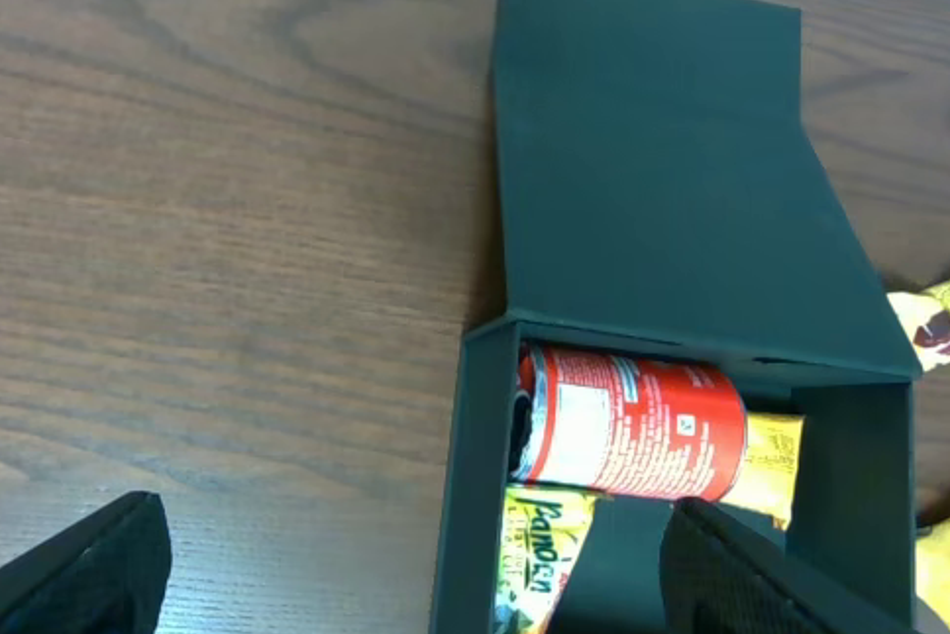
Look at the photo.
<question>I'm about to grab the can located at <631, 422>. How wide is it?</question>
<answer>Around 6.0 centimeters, I'd say.</answer>
<question>Range to the can located at <631, 422>?</question>
<answer>It's roughly 27.5 centimeters from the lens.</answer>
<question>Estimate the actual length of the can located at <631, 422>.</question>
<answer>10.5 centimeters.</answer>
